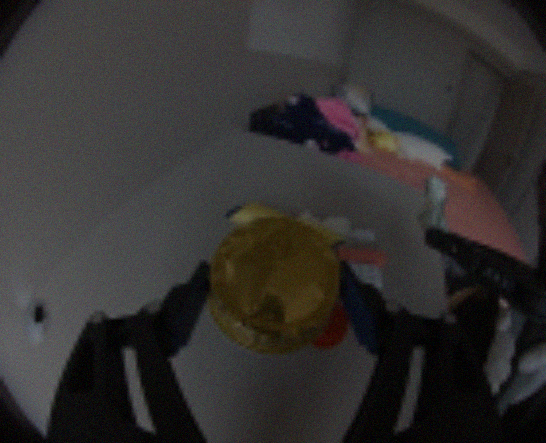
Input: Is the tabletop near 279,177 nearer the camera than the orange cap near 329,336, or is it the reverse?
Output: the orange cap
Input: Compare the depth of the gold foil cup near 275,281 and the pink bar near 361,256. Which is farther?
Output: the pink bar
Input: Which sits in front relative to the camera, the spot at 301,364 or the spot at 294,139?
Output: the spot at 301,364
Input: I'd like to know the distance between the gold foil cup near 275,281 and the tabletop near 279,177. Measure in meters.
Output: 0.289 meters
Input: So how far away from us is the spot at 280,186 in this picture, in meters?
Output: 0.347 meters
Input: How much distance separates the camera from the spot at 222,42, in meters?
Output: 0.300 meters
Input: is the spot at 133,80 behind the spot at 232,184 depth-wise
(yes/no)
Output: no
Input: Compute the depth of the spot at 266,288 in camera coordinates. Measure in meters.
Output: 0.092 meters
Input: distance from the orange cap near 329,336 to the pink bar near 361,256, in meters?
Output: 0.108 meters
